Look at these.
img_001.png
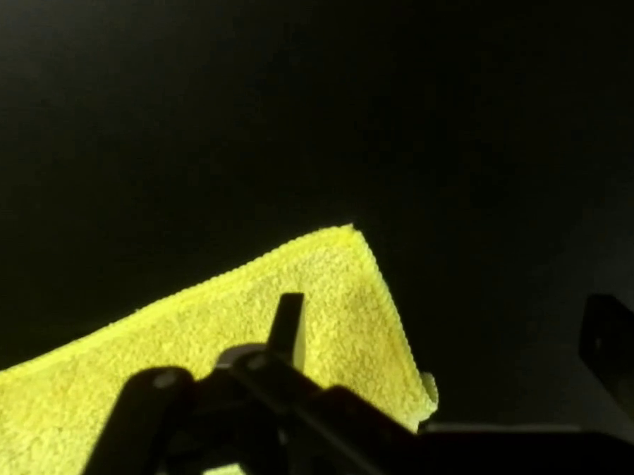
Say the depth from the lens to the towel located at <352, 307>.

19.5 centimetres

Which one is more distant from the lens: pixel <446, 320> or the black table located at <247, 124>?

pixel <446, 320>

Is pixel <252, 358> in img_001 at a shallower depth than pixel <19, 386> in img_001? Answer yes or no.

yes

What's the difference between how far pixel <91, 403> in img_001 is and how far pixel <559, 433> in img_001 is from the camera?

10.3 centimetres

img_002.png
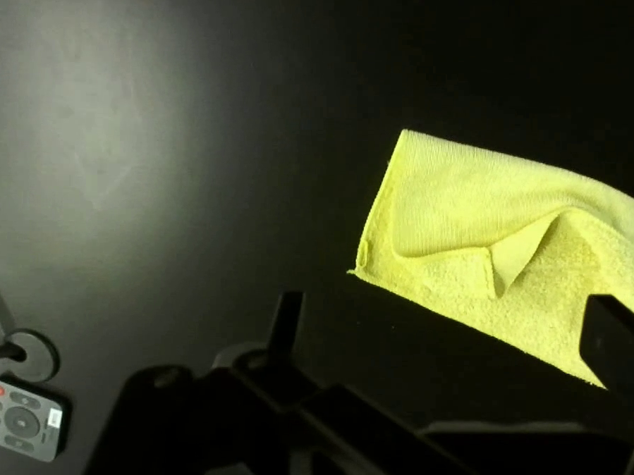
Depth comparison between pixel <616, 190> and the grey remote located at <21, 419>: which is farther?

the grey remote located at <21, 419>

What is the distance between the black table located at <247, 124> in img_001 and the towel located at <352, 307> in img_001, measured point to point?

7.7 centimetres

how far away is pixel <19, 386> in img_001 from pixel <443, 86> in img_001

18.8 centimetres

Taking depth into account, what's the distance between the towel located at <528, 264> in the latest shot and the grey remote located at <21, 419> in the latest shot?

52.7 centimetres

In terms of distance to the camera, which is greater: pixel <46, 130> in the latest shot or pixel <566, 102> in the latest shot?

pixel <46, 130> in the latest shot

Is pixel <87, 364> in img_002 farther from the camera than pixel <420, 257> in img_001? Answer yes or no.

yes

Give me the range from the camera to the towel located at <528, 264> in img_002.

40.0 centimetres

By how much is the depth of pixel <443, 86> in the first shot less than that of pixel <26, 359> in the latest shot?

37.5 centimetres

